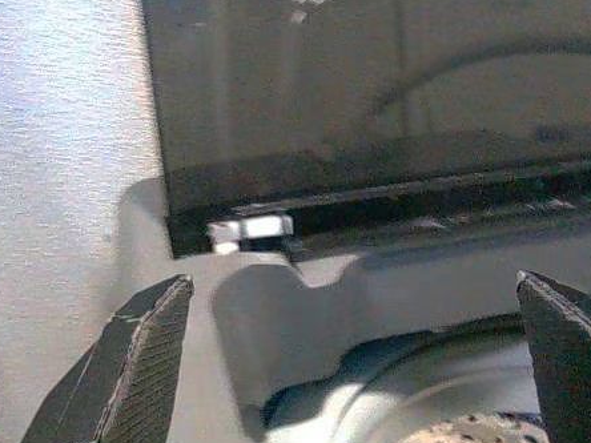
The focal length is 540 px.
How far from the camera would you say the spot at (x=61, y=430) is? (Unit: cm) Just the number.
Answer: 6.8
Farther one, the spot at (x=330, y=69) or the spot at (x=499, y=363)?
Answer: spot at (x=499, y=363)
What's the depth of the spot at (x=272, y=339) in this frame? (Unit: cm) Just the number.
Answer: 27.9
